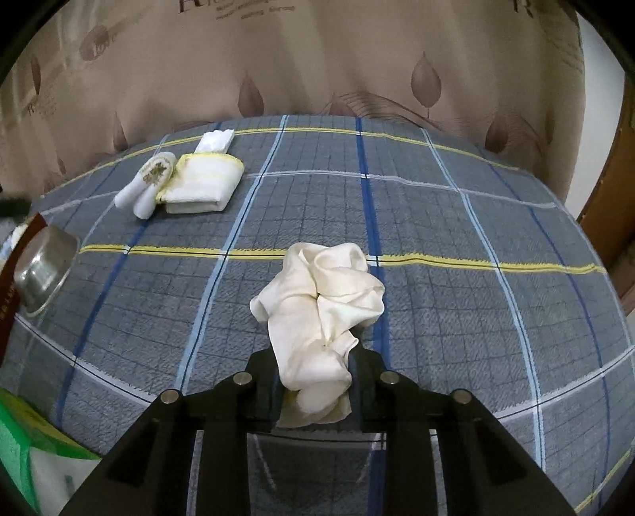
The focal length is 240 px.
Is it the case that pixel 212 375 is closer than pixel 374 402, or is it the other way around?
pixel 374 402

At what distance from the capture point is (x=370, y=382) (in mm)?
76

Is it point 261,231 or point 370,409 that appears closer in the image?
point 370,409

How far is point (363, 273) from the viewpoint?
0.377ft

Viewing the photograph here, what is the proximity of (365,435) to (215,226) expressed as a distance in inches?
7.10

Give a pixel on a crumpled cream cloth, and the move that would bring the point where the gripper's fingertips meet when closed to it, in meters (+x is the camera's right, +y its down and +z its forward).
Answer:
[322, 302], offset (0.001, -0.022, -0.026)

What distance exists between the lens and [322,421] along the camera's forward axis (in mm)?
93

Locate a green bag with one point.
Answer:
(24, 437)

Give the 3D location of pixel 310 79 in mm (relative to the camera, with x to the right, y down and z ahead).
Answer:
(-7, -270, 271)

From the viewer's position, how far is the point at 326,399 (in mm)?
84

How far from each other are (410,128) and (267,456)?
40.5 cm

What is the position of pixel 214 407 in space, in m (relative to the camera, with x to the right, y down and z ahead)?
(-0.031, 0.042, 0.061)

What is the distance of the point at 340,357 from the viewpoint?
0.09 metres

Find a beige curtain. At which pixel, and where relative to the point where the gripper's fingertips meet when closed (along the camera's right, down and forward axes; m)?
(318, 60), offset (0.002, -0.327, 0.118)

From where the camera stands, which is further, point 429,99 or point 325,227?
point 429,99

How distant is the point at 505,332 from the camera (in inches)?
4.70

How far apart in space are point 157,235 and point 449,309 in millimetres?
235

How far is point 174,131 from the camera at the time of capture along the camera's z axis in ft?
1.06

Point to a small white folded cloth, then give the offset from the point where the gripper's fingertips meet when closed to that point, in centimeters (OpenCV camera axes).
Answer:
(216, 141), offset (-12.8, -19.9, 13.4)

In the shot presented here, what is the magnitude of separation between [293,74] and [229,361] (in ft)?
1.17

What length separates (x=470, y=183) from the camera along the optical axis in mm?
232

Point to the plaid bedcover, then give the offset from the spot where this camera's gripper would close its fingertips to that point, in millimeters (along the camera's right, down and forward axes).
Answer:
[457,278], offset (96, -30, 19)
